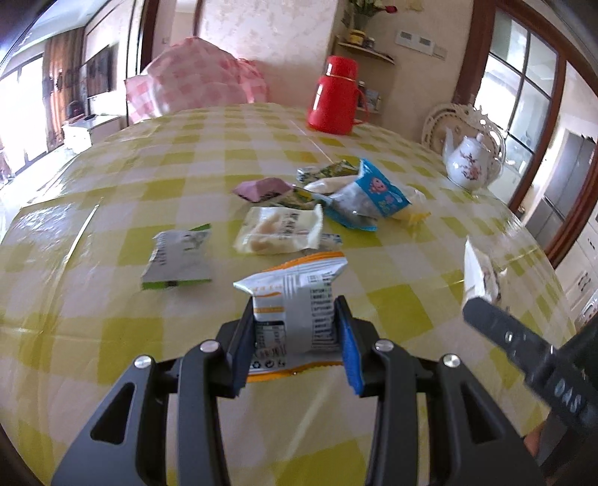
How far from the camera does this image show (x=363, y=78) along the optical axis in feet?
3.558

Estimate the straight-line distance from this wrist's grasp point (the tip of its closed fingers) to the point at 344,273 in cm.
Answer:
9.5

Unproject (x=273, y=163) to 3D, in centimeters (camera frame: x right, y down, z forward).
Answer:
(-4.3, -13.9, 36.9)

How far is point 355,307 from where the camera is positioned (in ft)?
0.613

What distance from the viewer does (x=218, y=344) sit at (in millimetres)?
77

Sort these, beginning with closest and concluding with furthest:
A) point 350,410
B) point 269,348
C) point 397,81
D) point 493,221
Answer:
point 269,348
point 350,410
point 493,221
point 397,81

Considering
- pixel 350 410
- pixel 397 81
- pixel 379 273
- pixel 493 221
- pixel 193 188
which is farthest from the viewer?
pixel 397 81

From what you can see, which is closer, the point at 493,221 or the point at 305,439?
the point at 305,439

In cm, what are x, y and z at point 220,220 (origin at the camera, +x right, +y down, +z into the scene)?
(-8.5, -2.8, 23.9)

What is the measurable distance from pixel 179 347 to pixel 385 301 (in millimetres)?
174

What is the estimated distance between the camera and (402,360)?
6.8 centimetres

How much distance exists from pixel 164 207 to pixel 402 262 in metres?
0.284

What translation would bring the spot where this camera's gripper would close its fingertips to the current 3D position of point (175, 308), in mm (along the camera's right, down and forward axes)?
(-94, 13, 23)

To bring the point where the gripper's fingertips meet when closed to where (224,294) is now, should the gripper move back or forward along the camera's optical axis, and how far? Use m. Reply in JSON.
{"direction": "forward", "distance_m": 0.043}

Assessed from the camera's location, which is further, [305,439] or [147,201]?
[147,201]

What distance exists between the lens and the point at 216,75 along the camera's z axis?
0.873m

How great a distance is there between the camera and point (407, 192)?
0.268 m

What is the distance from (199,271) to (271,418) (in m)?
0.118

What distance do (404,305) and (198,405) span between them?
195mm

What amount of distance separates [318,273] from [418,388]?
0.069 meters

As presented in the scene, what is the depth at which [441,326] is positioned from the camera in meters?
0.182

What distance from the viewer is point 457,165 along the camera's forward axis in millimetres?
482

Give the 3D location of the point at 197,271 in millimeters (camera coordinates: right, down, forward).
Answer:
(-78, 19, 164)

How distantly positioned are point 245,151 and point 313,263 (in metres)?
0.344

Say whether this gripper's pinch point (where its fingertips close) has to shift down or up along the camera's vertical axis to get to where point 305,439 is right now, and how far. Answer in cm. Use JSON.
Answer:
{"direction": "down", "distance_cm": 8.4}

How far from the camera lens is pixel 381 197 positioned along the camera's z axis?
9.69 inches

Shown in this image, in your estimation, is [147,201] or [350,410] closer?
[350,410]
